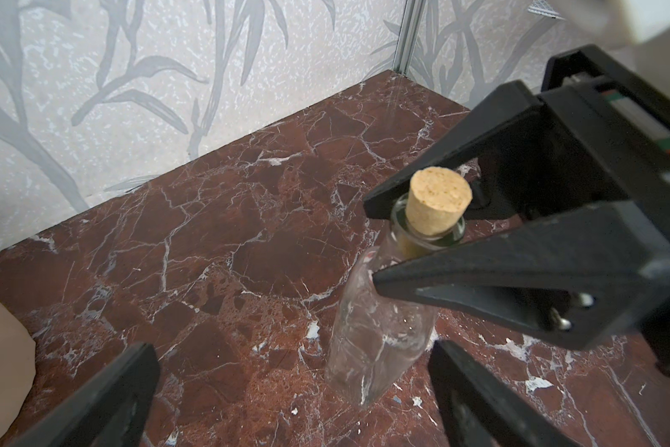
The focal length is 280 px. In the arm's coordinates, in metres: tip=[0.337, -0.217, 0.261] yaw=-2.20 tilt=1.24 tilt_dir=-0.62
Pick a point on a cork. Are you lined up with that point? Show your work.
Cork: pixel (439, 197)
Spot straight below the gripper: (302, 444)
Error right in the picture ≈ 0.057 m
Error up in the picture ≈ 0.045 m
Picture right, in the arm's axes = (cos(yaw), sin(yaw)) = (cos(-2.20), sin(-2.20)) = (-0.589, -0.808)
Picture up, in the arm's axes = (-sin(yaw), cos(yaw)) = (0.808, -0.589)
Move = error right × picture right + error up × picture up = 0.057 × (-0.589, -0.808) + 0.045 × (0.808, -0.589) = (0.003, -0.073) m
Target = tip + move = (0.337, -0.217) + (0.003, -0.073) = (0.340, -0.290) m
Distance to move = √(0.003² + (-0.073)²) = 0.073 m
Lined up (within 0.02 m)? 0.073 ≥ 0.02, so no
